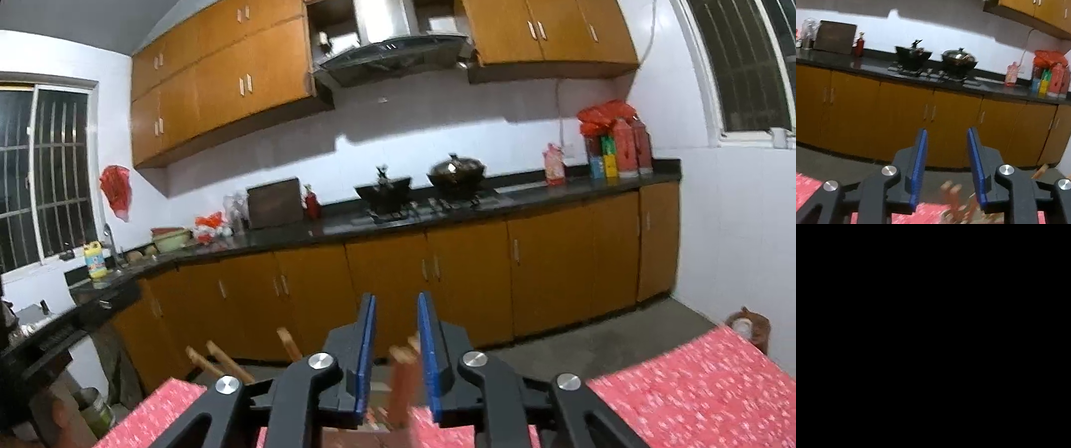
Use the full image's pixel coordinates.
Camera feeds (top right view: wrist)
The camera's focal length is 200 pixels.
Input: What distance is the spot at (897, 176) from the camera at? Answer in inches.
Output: 3.2in, roughly.
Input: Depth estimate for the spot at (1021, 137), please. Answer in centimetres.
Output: 160.8cm, roughly.
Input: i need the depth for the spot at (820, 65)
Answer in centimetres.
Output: Its depth is about 120.2cm.
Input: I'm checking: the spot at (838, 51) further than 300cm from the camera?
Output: No
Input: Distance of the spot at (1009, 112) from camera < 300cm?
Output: Yes
